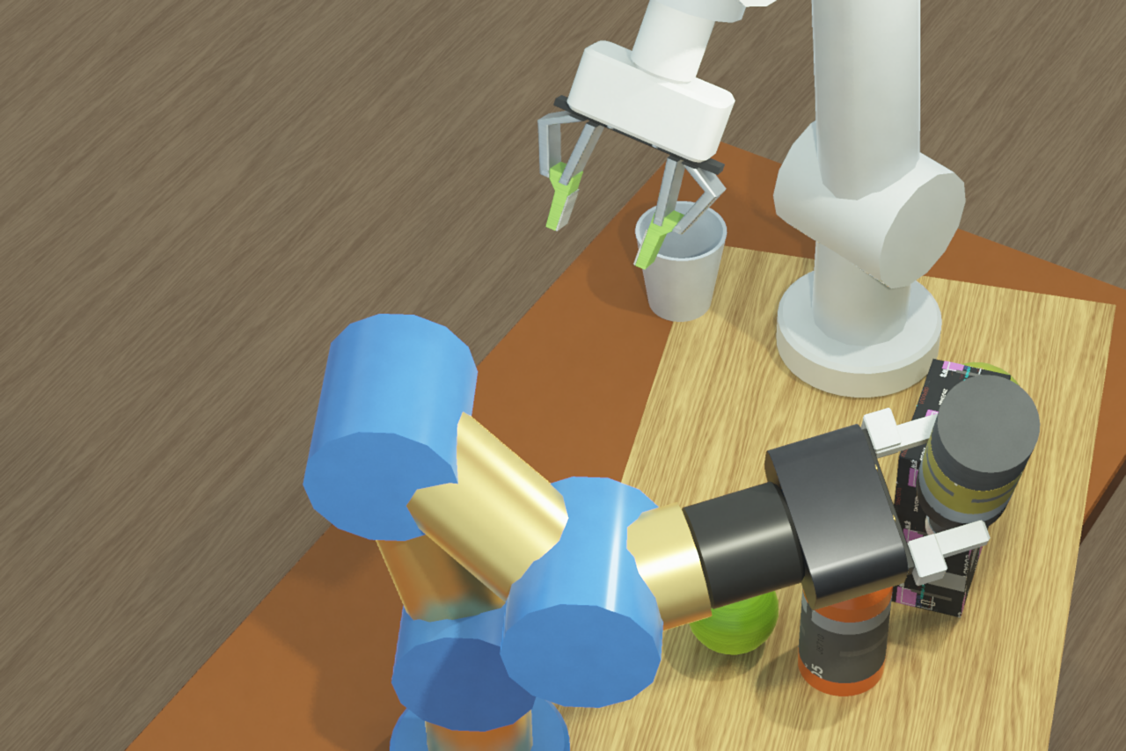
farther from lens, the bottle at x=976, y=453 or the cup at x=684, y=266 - The cup.
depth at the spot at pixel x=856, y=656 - 1.96 meters.
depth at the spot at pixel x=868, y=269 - 2.12 meters.
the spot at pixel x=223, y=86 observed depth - 4.04 meters.
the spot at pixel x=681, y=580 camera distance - 1.65 meters.
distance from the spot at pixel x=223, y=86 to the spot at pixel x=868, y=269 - 2.09 meters.
